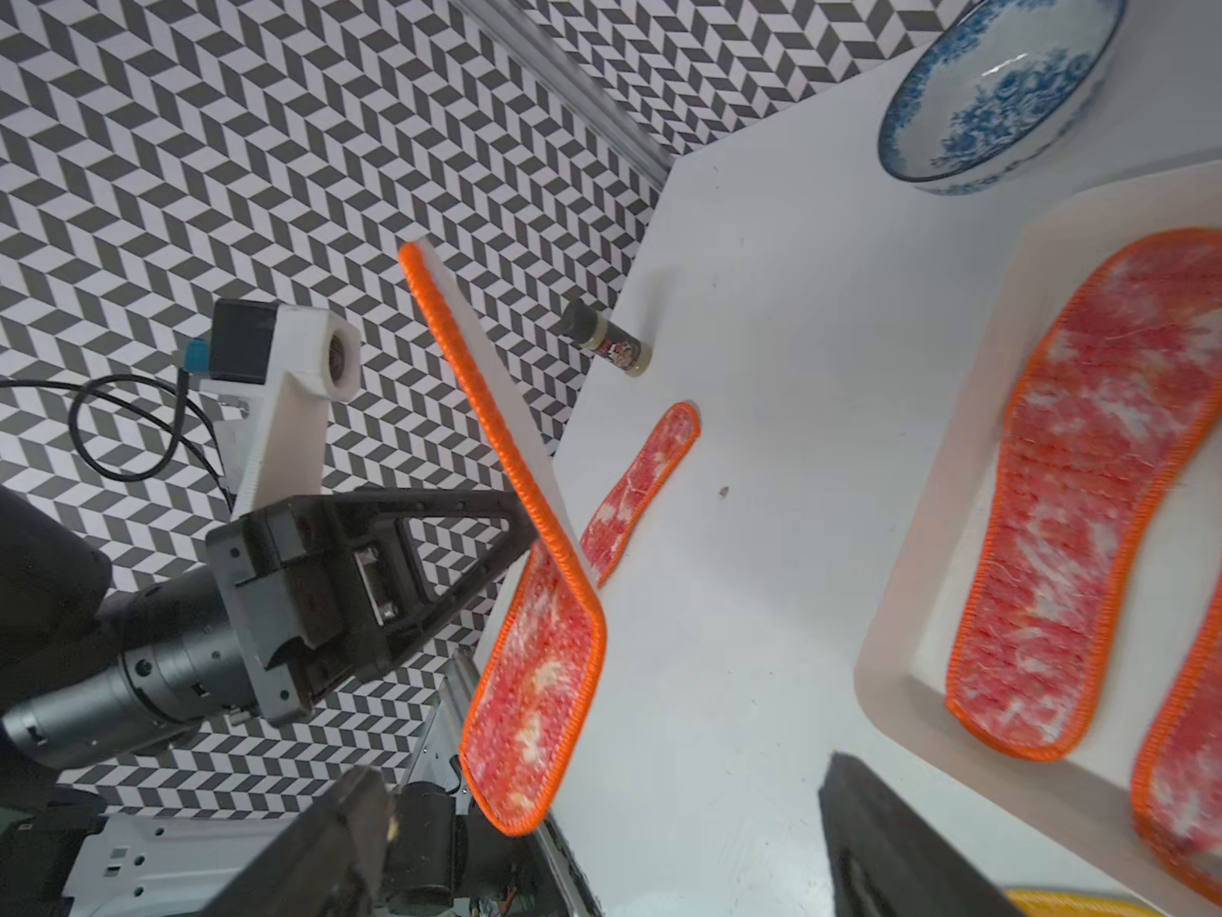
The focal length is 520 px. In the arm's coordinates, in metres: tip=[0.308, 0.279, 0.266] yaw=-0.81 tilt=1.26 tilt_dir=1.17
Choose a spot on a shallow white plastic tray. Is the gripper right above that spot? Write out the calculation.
Shallow white plastic tray: pixel (1071, 796)
Where the gripper would land: (1022, 833)
Offset right in the image ≈ 0.023 m
Offset up in the image ≈ 0.011 m
Image right, in the arm's axes = (cos(yaw), sin(yaw)) = (cos(-0.81), sin(-0.81)) = (0.689, -0.724)
Image up, in the arm's axes = (-sin(yaw), cos(yaw)) = (0.724, 0.689)
Move = offset right × image right + offset up × image up = 0.023 × (0.689, -0.724) + 0.011 × (0.724, 0.689) = (0.024, -0.009) m
Target = tip + move = (0.308, 0.279) + (0.024, -0.009) = (0.332, 0.270) m
Length of the move = √(0.024² + (-0.009)²) = 0.026 m
Lined up (within 0.02 m)? 0.026 ≥ 0.02, so no
